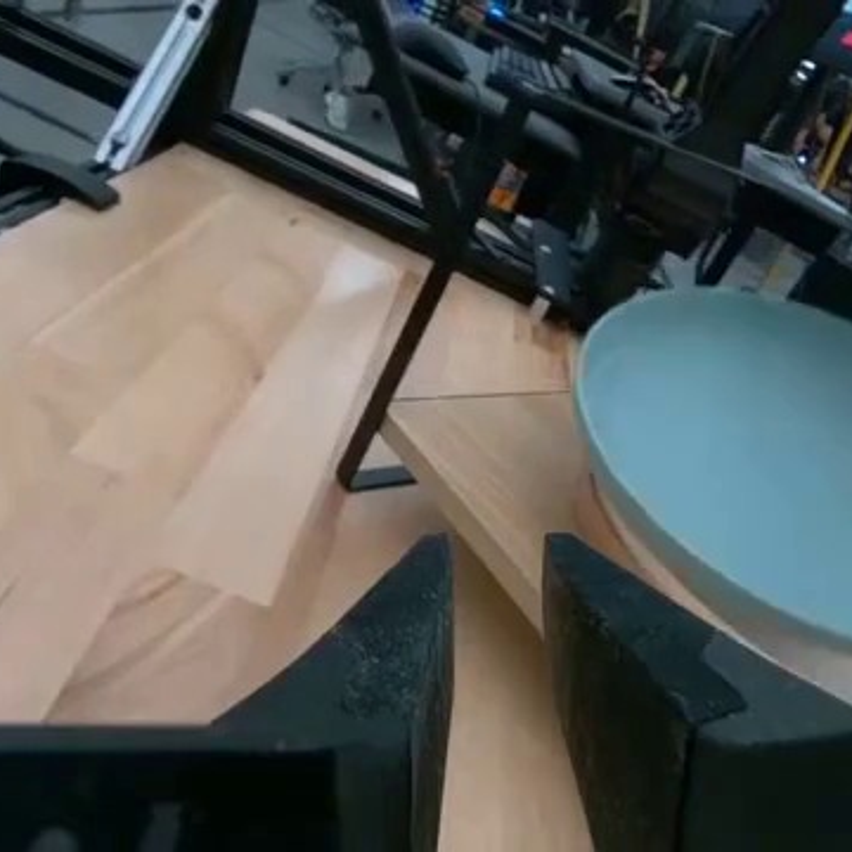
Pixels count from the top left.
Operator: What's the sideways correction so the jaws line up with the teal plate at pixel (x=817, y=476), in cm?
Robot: right: 14.9 cm
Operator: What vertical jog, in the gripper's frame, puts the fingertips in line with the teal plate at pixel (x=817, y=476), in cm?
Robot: down: 7.3 cm
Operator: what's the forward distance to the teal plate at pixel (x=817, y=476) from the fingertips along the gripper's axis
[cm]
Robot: 19.3 cm
